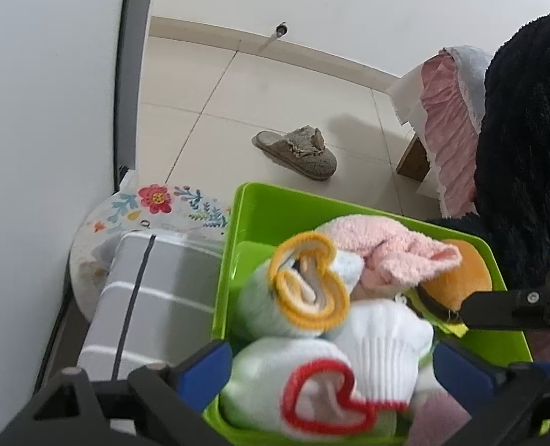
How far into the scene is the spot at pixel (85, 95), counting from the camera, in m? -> Roughly 0.397 m.
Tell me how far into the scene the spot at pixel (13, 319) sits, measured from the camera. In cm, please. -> It's 32.8 cm away.
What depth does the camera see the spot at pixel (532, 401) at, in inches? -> I'd estimate 2.6 in.
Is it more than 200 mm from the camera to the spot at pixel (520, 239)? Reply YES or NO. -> YES
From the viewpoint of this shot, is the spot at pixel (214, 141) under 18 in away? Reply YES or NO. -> NO
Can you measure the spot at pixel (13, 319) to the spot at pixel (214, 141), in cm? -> approx 75.9 cm
